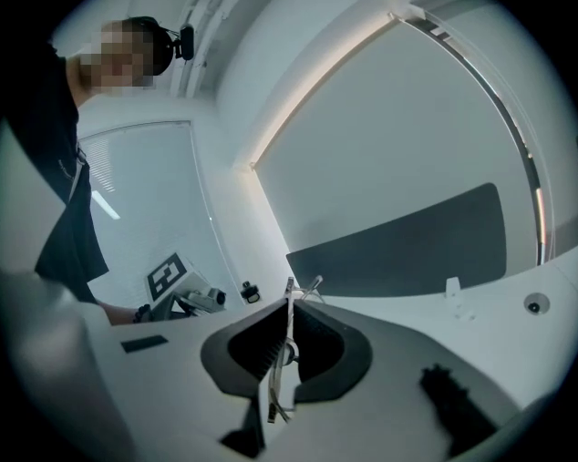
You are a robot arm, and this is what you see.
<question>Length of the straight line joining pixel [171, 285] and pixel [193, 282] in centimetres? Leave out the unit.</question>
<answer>2.6</answer>
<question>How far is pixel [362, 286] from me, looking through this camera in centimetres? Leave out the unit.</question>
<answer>43.0</answer>
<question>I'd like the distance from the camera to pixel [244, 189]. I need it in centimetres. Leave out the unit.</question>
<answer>90.2</answer>
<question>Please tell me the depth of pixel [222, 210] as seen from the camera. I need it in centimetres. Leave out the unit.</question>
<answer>80.1</answer>
